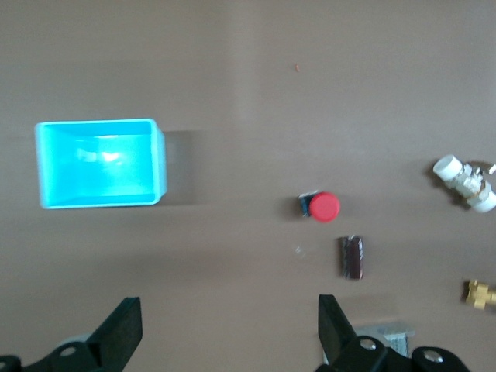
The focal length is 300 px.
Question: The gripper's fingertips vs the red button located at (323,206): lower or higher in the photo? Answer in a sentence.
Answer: In the photo, the gripper's fingertips appear lower than the red button located at (323,206).

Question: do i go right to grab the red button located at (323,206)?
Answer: Yes.

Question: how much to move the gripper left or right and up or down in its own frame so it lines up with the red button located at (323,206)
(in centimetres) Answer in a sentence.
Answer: The in-plane displacement from the gripper axis to the red button located at (323,206) amounts to 10.2 cm right and 2.1 cm up.

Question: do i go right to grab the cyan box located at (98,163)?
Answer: No.

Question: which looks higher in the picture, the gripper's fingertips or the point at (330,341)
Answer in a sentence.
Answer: In the picture, the gripper's fingertips appear higher than the point at (330,341).

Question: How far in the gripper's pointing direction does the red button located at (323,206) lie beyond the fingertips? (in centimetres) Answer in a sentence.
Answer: In the gripper's forward direction, the gap from the tips to the red button located at (323,206) measures 21.9 cm.

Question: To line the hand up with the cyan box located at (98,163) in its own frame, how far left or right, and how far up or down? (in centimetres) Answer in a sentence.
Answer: In the tool frame, pointing the fingers straight at the cyan box located at (98,163) calls for a shift of 21.6 cm left and 7.5 cm up.

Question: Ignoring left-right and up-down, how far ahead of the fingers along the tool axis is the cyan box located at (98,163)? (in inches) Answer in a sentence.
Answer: The fingertips would draw even with the cyan box located at (98,163) after a forward move of 11.2 in.

